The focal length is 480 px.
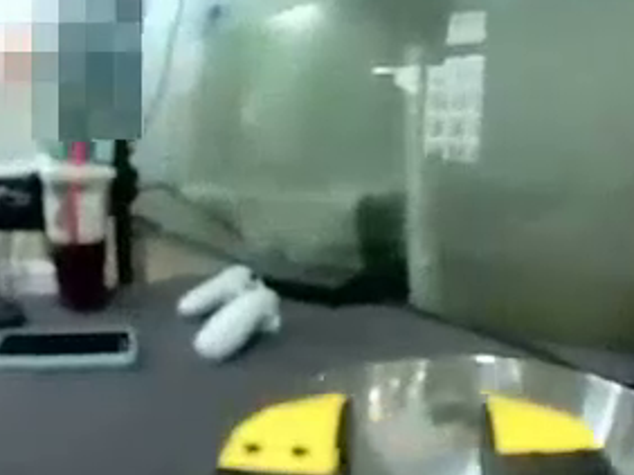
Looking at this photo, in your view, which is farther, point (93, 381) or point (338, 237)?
point (338, 237)

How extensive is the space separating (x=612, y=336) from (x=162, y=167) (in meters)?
1.224

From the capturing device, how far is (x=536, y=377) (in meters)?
0.235

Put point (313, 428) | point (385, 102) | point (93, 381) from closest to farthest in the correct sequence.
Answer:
point (313, 428) < point (93, 381) < point (385, 102)

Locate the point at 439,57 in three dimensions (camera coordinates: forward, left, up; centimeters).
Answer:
(59.7, -16.3, 24.6)

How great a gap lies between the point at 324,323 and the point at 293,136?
40.7 centimetres

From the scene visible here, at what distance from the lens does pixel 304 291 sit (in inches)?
26.74

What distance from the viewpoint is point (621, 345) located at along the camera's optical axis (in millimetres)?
454

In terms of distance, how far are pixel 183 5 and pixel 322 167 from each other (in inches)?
30.72

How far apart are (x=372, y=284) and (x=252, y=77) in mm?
507

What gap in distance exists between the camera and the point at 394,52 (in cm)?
65.6

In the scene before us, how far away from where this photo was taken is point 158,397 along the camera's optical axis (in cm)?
38.5

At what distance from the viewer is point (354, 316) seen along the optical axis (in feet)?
1.969

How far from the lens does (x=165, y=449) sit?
0.312 m

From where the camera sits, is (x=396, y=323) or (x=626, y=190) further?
(x=396, y=323)

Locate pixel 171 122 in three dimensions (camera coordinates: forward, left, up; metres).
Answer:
(1.286, 0.425, 0.313)

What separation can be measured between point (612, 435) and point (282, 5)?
890 millimetres

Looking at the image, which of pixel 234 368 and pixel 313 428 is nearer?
pixel 313 428

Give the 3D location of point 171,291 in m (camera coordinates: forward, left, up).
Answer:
(0.686, 0.219, -0.083)

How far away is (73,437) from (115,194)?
62.2 cm

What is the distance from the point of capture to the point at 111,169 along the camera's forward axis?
22.81 inches

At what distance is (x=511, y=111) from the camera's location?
53.0 centimetres

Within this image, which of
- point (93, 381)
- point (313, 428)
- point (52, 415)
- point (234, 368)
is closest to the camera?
point (313, 428)
